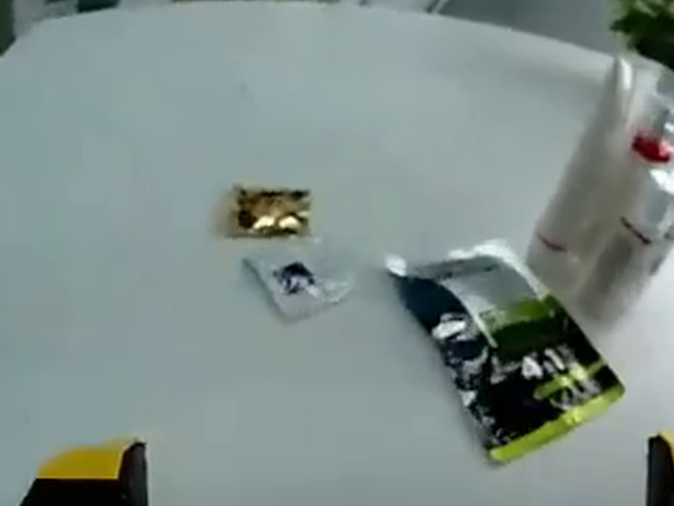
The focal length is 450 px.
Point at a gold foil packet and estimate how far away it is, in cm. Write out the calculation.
Location: (262, 211)
Opposite edges: (231, 210), (308, 215)
Size in pixels = sqrt((308 - 231)^2 + (215 - 210)^2) = 77 px
Actual size: about 6.1 cm
Distance from the camera = focal length * actual size / size in pixels = 450 * 6.1 / 77 = 35.6 cm
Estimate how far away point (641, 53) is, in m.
0.78
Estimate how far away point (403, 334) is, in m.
0.28
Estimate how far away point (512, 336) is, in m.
0.28
